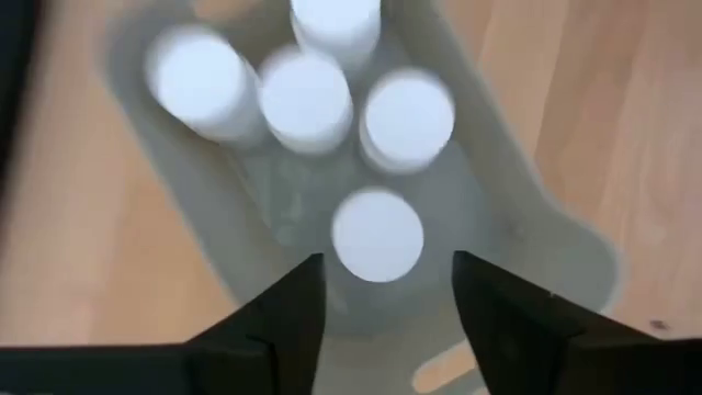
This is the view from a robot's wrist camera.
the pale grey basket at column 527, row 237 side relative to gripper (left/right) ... Right
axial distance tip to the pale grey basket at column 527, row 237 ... 96 mm
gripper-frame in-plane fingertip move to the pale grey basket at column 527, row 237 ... 94 mm to the right, 37 mm down
